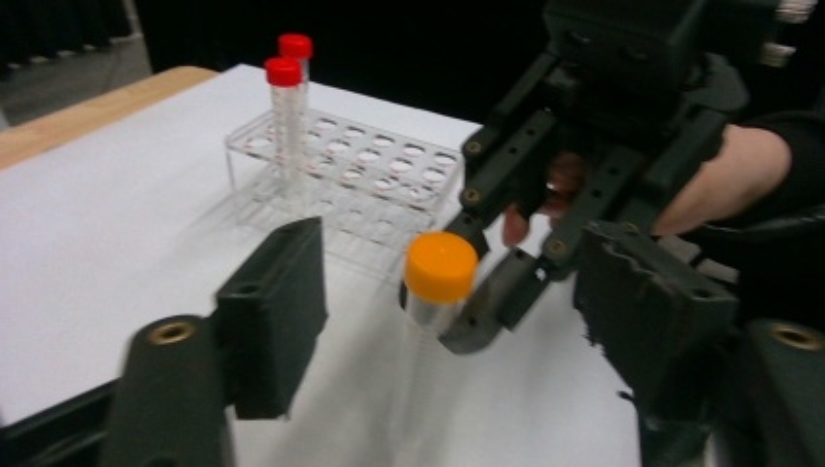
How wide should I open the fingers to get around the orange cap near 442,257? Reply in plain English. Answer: The breadth of the orange cap near 442,257 is about 1.9 centimeters.
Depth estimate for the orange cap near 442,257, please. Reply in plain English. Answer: The depth at the orange cap near 442,257 is 12.8 centimeters.
